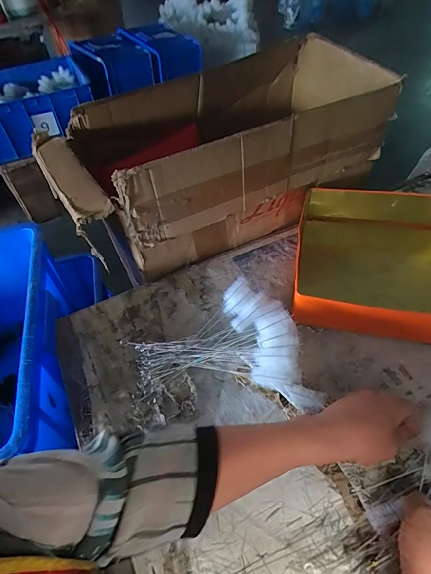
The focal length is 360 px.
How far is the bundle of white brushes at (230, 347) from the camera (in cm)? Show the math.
Endpoints: (128, 344), (300, 344)
True size ≈ 21.8 cm
Size in the image = 300 - 128 = 172 px
Distance from the camera = focal length × true size / size in the image = 360 × 21.8 / 172 = 45.6 cm
